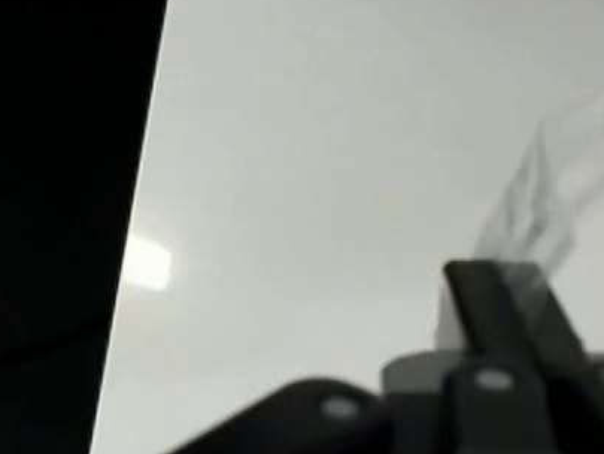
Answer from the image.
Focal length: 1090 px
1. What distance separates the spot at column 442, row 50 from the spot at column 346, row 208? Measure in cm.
Somewhere around 6.4 centimetres.
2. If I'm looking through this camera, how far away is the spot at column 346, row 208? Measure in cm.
About 37.8 centimetres from the camera.
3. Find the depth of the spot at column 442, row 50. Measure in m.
It's about 0.351 metres away.
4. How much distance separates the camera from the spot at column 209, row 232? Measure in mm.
The camera is 403 millimetres from the spot at column 209, row 232.
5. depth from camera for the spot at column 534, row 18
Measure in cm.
It's about 33.7 centimetres away.
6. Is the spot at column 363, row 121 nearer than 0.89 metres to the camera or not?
Yes
